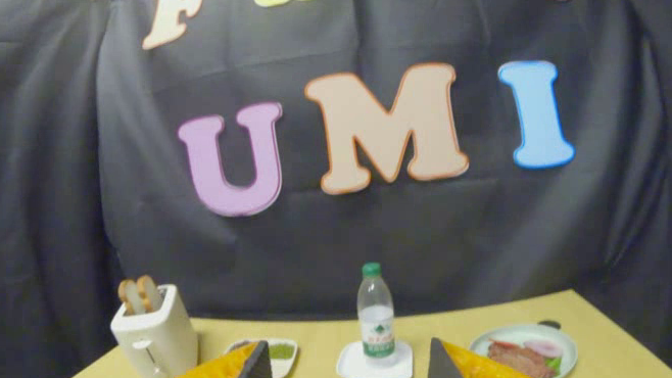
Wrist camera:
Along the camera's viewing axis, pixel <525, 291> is 71.2 cm out.
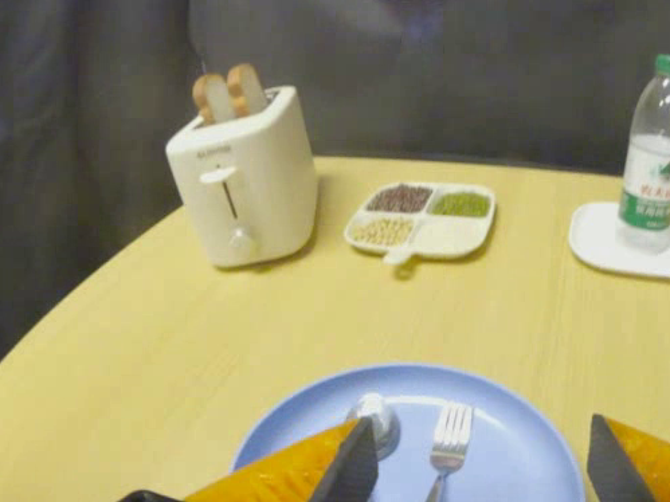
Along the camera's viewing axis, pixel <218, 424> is 32.1 cm out.
